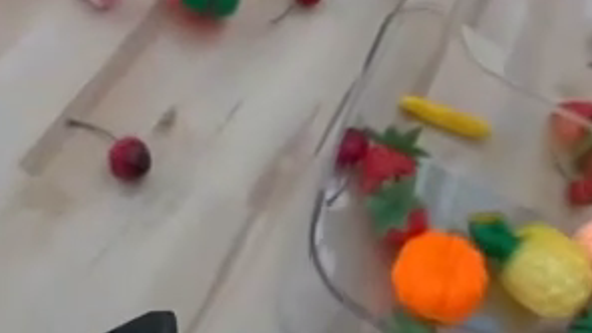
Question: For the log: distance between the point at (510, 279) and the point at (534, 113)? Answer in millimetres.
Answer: 154 millimetres.

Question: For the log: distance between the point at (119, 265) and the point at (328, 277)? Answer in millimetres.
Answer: 113 millimetres.

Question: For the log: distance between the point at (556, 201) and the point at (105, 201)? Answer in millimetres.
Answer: 293 millimetres.

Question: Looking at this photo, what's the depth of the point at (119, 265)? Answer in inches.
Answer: 13.4 inches.

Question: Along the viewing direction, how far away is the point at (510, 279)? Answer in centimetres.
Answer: 36.6 centimetres.

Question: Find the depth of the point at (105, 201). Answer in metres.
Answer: 0.354 metres.

